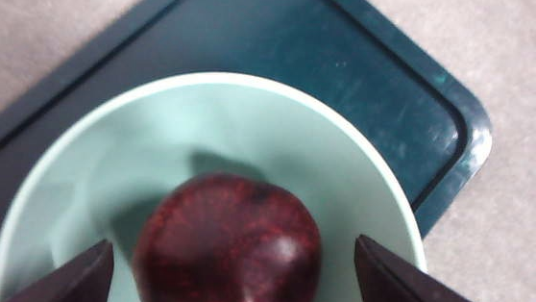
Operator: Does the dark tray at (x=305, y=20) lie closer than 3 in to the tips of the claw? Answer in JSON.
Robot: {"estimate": false}
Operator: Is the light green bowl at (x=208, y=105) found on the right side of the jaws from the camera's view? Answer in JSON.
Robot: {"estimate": false}
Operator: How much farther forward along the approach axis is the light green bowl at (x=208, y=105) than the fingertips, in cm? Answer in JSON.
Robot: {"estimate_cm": 4.7}
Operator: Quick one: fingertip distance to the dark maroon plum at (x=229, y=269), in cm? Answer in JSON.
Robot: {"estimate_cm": 0.6}
